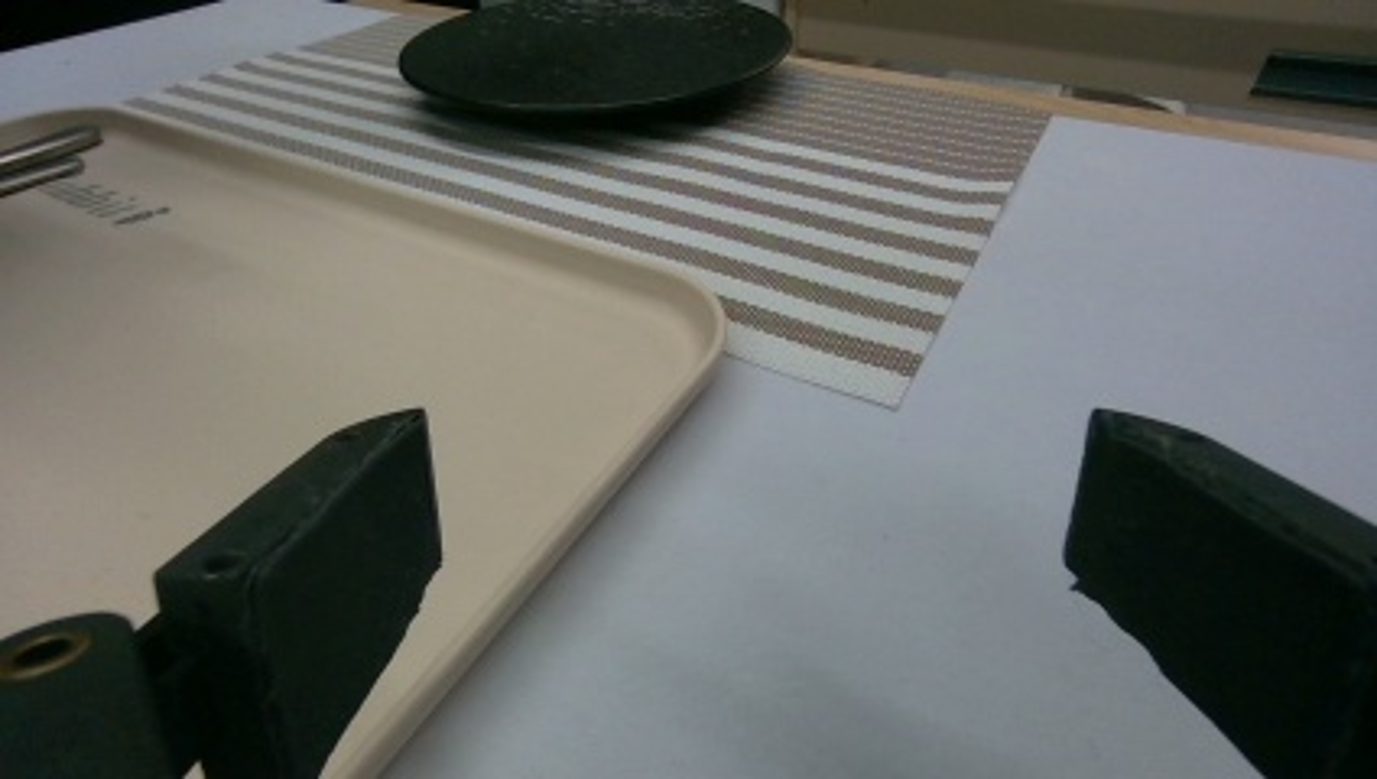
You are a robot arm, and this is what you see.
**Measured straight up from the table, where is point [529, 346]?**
~0.0 cm

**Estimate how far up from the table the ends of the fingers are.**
~5.3 cm

